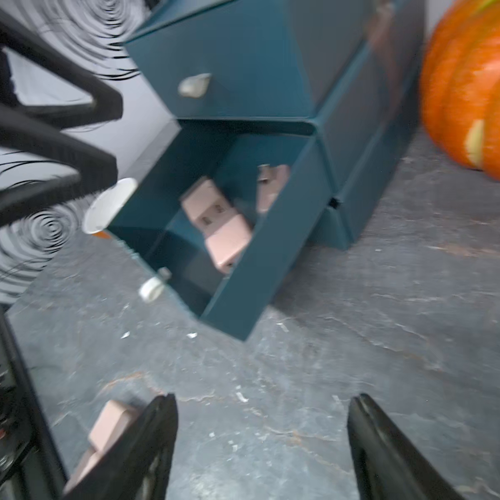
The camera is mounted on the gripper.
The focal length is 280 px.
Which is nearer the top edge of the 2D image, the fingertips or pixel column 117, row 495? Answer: The fingertips are closer to the top edge than pixel column 117, row 495.
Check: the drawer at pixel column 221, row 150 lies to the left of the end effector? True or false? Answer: true
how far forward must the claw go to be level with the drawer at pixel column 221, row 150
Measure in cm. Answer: The drawer at pixel column 221, row 150 is 30.9 cm ahead.
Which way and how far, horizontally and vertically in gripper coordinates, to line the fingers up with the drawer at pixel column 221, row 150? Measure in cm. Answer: It's 5.5 cm left and 3.3 cm up.
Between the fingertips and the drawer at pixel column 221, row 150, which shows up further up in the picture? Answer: In the picture, the drawer at pixel column 221, row 150 appears further up.
